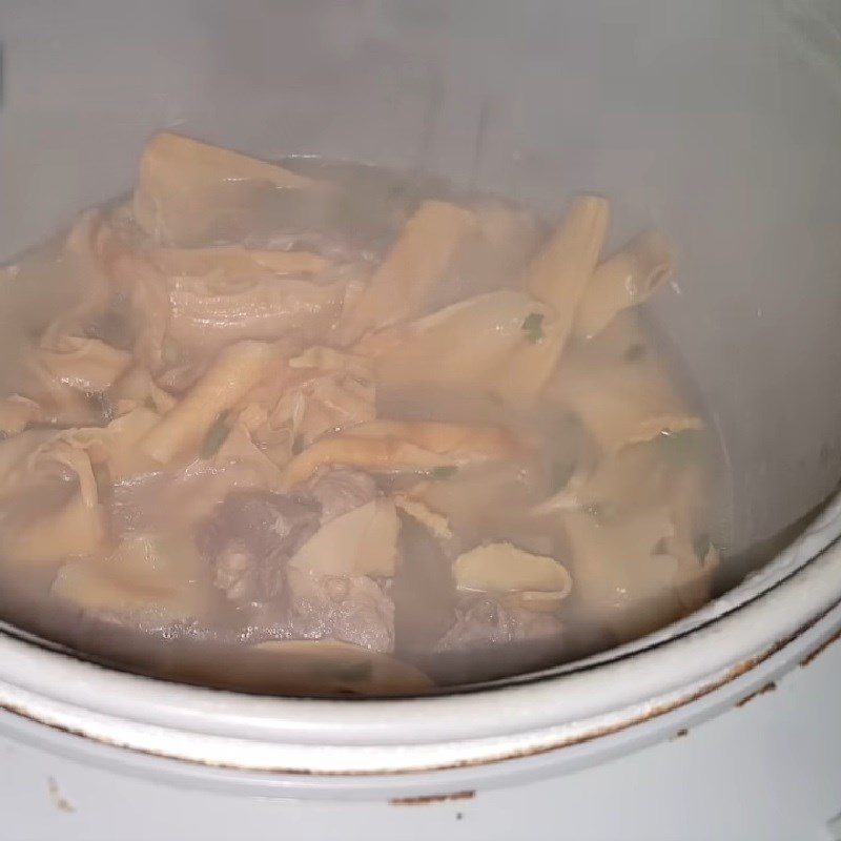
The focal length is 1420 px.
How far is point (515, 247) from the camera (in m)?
0.675
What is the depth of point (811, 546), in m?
0.401
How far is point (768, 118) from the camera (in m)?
0.589
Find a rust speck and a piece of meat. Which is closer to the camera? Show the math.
Rust speck: pixel (431, 799), depth ≈ 36.8 cm
Piece of meat: pixel (498, 626), depth ≈ 52.7 cm
Depths: 36.8 < 52.7
Answer: rust speck
